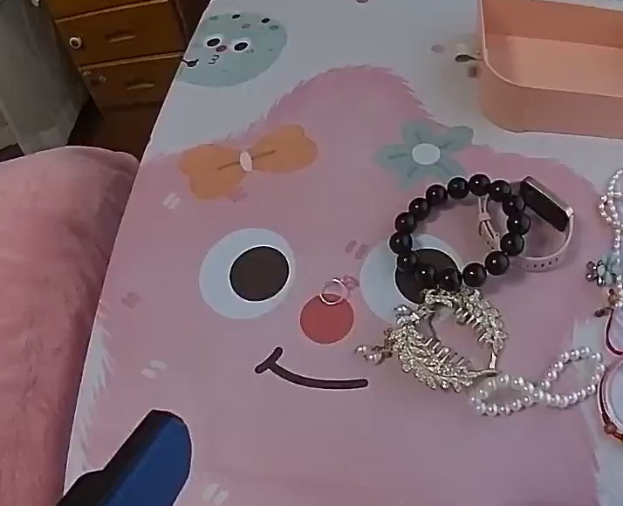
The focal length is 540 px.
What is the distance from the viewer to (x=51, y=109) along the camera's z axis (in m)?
1.326

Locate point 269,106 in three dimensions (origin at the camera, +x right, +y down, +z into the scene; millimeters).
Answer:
(-39, -125, 450)

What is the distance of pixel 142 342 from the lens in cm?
35.6

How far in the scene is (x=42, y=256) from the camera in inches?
23.44

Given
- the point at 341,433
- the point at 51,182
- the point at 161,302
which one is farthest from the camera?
the point at 51,182

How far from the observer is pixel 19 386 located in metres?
0.527

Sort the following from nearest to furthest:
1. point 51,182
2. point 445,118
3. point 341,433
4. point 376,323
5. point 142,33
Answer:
point 341,433, point 376,323, point 445,118, point 51,182, point 142,33

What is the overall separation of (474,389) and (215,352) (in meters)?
0.165

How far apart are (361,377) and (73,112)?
54.66 inches

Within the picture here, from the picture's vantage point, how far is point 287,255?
372mm

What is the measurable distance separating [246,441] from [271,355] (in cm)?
5.7

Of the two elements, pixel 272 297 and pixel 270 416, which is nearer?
pixel 270 416

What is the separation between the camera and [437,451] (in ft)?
0.945

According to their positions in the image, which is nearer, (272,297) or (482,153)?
(272,297)

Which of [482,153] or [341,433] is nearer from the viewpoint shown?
[341,433]

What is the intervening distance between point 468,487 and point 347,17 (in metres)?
0.439

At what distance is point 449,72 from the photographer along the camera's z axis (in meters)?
0.442

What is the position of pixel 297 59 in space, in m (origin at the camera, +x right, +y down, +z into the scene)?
(-0.017, -0.179, 0.478)

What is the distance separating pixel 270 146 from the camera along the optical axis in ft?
1.400

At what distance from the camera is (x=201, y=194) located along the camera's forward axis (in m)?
0.413

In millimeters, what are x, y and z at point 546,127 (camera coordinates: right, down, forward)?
(184, -101, 388)

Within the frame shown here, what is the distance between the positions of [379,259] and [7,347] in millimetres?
454

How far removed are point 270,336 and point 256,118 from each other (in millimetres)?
196
